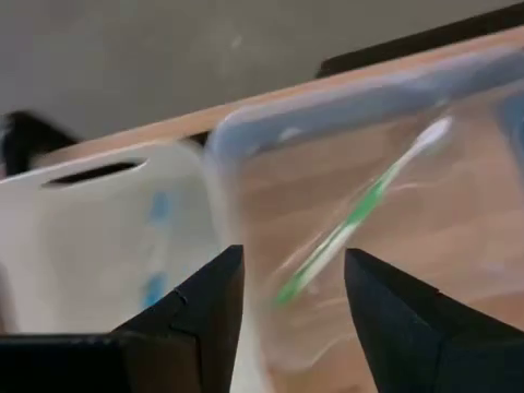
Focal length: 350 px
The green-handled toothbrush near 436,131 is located 214 mm from the end effector's fingertips.
